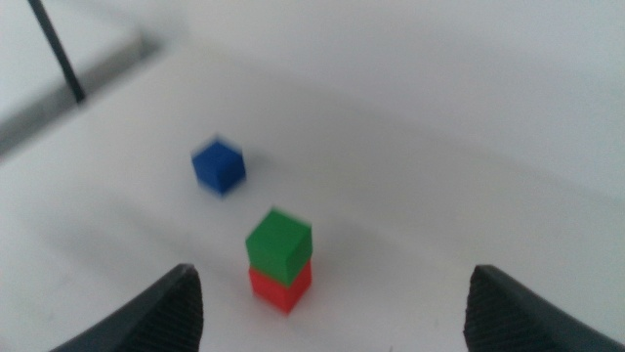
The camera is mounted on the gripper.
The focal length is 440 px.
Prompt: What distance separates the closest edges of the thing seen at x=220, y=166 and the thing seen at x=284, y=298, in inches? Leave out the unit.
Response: 6.1

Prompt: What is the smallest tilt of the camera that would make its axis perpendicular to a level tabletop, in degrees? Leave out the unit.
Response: 43

